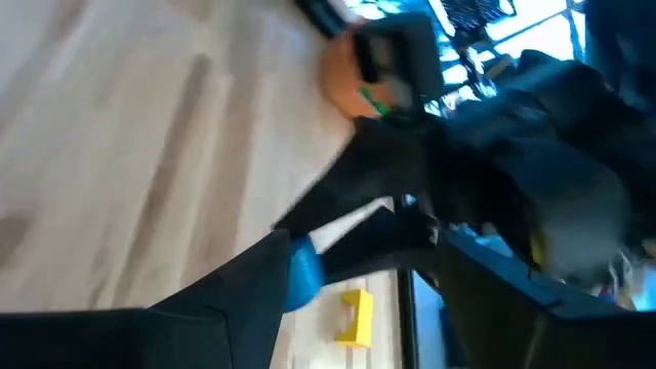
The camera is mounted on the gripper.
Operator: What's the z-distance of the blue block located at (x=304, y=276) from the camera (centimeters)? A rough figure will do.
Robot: Roughly 15 cm from the viewpoint.
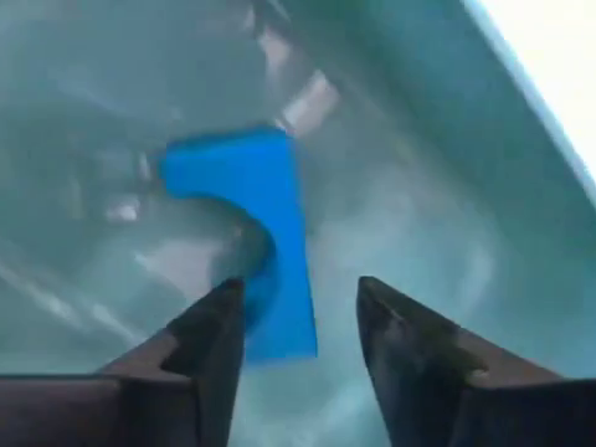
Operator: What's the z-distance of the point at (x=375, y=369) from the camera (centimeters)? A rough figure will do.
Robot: Roughly 9 cm from the viewpoint.
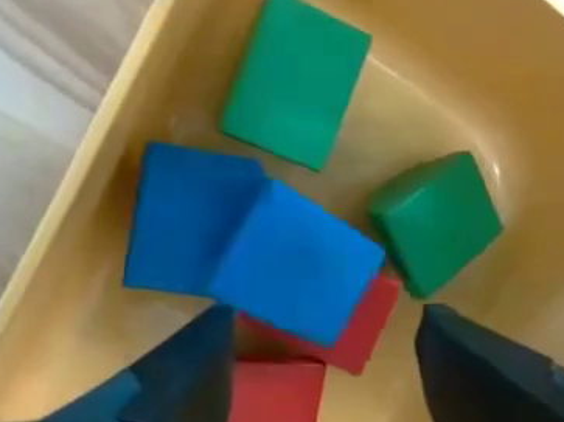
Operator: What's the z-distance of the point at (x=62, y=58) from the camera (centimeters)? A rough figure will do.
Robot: Roughly 14 cm from the viewpoint.
